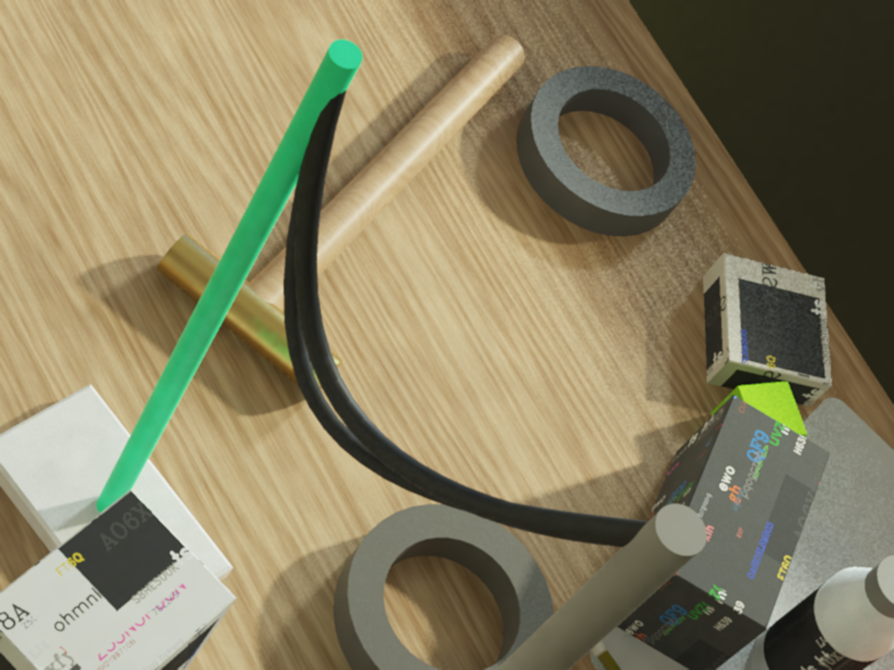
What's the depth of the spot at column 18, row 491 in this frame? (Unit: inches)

41.0

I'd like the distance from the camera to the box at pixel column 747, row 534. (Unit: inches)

43.9

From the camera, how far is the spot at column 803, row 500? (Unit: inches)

44.9

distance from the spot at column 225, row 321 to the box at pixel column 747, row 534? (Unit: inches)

11.9

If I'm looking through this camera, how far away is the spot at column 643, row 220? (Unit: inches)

50.1

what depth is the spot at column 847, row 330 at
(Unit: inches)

72.5

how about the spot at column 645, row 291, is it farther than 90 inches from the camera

No

